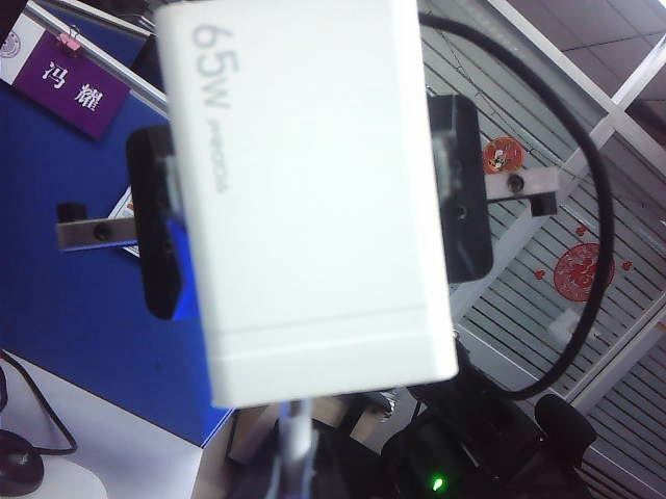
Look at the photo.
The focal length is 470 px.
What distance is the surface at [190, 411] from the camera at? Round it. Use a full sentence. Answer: The z-distance from the camera to the surface at [190, 411] is 76 cm.
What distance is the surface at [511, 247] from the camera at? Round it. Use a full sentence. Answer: The z-distance from the camera to the surface at [511, 247] is 181 cm.
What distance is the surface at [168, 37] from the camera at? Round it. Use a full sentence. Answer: The z-distance from the camera to the surface at [168, 37] is 8 cm.
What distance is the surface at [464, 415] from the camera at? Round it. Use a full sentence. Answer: The z-distance from the camera to the surface at [464, 415] is 38 cm.
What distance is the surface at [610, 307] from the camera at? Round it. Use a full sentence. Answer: The z-distance from the camera to the surface at [610, 307] is 197 cm.
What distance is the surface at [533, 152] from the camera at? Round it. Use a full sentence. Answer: The z-distance from the camera to the surface at [533, 152] is 175 cm.
